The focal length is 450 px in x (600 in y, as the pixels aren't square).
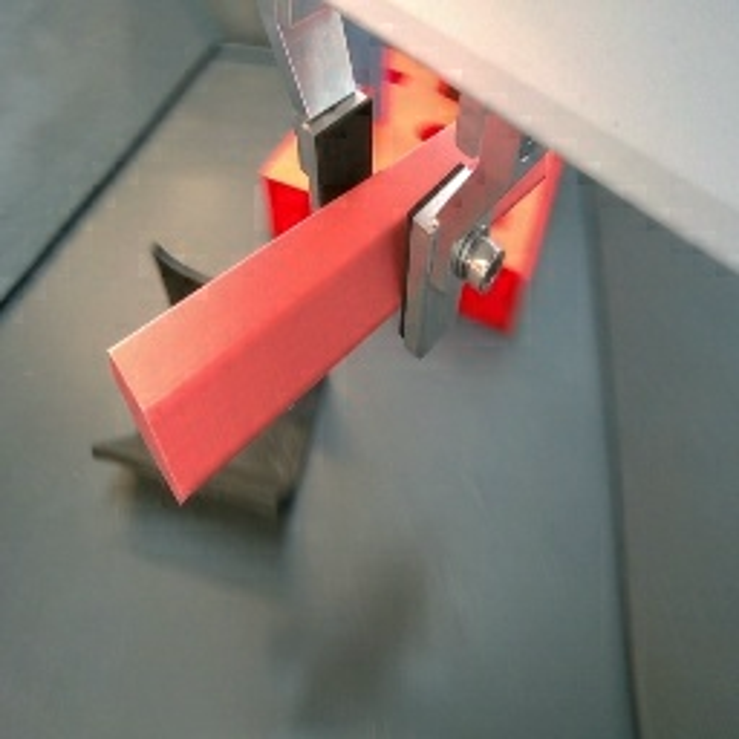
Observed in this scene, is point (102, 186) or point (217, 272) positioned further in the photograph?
point (102, 186)

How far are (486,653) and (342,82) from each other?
0.229 m

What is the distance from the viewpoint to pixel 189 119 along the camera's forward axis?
53.8 centimetres

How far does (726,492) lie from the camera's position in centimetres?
24.2

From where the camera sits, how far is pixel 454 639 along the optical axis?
254mm

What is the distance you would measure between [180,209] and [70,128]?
0.130 metres

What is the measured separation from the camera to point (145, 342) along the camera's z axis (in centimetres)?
10.9

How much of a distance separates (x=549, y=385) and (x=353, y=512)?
168mm

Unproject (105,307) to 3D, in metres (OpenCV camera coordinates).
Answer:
(-0.219, -0.040, 0.383)

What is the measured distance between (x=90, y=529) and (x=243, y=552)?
101 millimetres

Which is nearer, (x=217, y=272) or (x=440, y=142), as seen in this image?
(x=440, y=142)

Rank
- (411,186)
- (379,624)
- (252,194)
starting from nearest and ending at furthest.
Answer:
1. (411,186)
2. (379,624)
3. (252,194)

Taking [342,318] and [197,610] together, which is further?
[197,610]

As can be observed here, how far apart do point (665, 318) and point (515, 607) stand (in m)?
0.194

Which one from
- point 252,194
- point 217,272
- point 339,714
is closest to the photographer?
point 339,714

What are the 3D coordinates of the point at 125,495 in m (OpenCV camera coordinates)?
(-0.157, 0.063, 0.298)

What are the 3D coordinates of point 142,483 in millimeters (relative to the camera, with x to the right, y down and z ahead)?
(-147, 58, 301)

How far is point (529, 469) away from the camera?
0.307m

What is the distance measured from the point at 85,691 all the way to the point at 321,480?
0.513 feet

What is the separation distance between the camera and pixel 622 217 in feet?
1.330

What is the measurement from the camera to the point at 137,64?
529 mm

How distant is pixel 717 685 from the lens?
210 millimetres

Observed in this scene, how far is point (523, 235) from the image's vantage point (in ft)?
1.150
